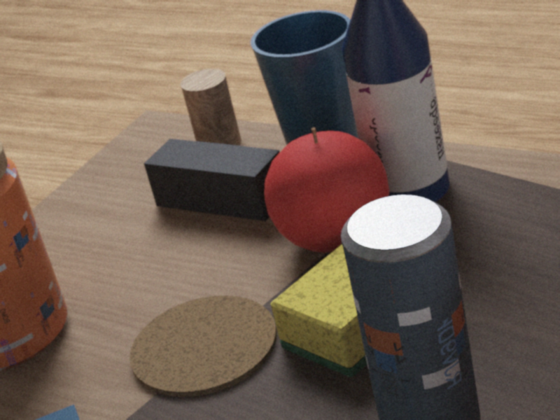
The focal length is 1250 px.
1. How far away from the viewer does the cup @ (308,75) sit in cm?
about 85.3 centimetres
2. How far are the can @ (411,309) and the cup @ (308,75) from each other in cm?
about 30.0 centimetres
3. dist the block @ (211,178) to the coaster @ (203,346) in cm?
about 15.6 centimetres
4. How far into the scene is the can @ (411,309), counting from the camera in cm?
about 59.0 centimetres
5. Check whether the distance from the camera to the coaster @ (203,346) is below 100 centimetres.
yes
6. From this vantage point, how far off is the block @ (211,178) in cm?
about 87.4 centimetres
7. distance from camera to the surface at (263,334) in cm?
about 75.6 centimetres
